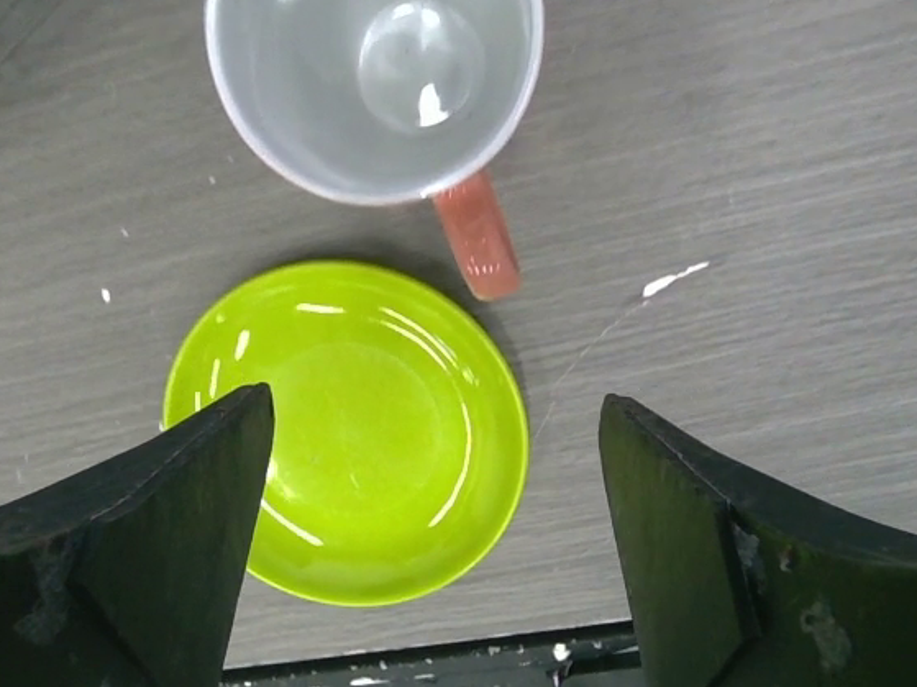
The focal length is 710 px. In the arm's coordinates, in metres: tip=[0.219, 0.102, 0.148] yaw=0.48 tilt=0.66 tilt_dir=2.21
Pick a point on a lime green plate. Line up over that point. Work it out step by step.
Lime green plate: at (346, 430)
Going straight down, the gripper lands at: (482, 291)
Error right in the picture ~ -0.056 m
Error up in the picture ~ -0.061 m
Picture right, in the arm's axes = (cos(yaw), sin(yaw)) = (cos(0.48), sin(0.48)) = (0.887, 0.462)
Picture up, in the arm's axes = (-sin(yaw), cos(yaw)) = (-0.462, 0.887)
Move = error right * picture right + error up * picture up = -0.056 * (0.887, 0.462) + (-0.061) * (-0.462, 0.887) = (-0.021, -0.080) m
New position = tip + move = (0.219, 0.102) + (-0.021, -0.080) = (0.198, 0.022) m
Distance to move = sqrt((-0.021)**2 + (-0.080)**2) = 0.083 m
Lined up already (within 0.02 m)? 0.083 >= 0.02, so no
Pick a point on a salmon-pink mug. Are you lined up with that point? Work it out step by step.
Salmon-pink mug: at (374, 56)
Going straight down, the gripper lands at: (482, 291)
Error right in the picture ~ -0.041 m
Error up in the picture ~ 0.089 m
Picture right, in the arm's axes = (cos(yaw), sin(yaw)) = (cos(0.48), sin(0.48)) = (0.887, 0.462)
Picture up, in the arm's axes = (-sin(yaw), cos(yaw)) = (-0.462, 0.887)
Move = error right * picture right + error up * picture up = -0.041 * (0.887, 0.462) + 0.089 * (-0.462, 0.887) = (-0.077, 0.060) m
New position = tip + move = (0.219, 0.102) + (-0.077, 0.060) = (0.142, 0.162) m
Distance to move = sqrt((-0.077)**2 + 0.060**2) = 0.098 m
Lined up (within 0.02 m)? 0.098 >= 0.02, so no
